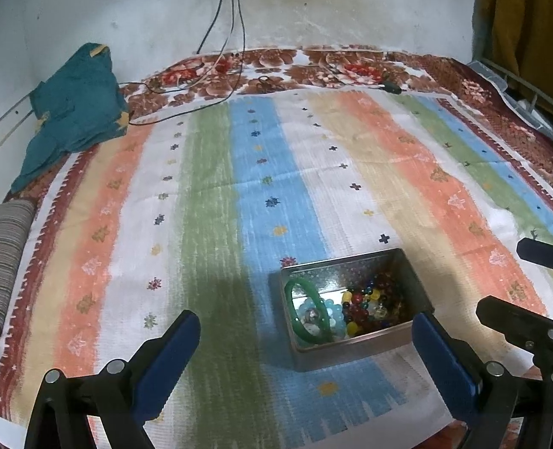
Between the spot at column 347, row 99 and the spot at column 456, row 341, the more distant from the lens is the spot at column 347, row 99.
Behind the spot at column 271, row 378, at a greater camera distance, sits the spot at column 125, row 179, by 25.7 cm.
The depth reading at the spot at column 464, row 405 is 5.1 cm.
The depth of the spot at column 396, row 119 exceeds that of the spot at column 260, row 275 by 28.5 cm.
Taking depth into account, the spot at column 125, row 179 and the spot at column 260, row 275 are 38.1 cm apart.
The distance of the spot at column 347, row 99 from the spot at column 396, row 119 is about 16.5 cm.
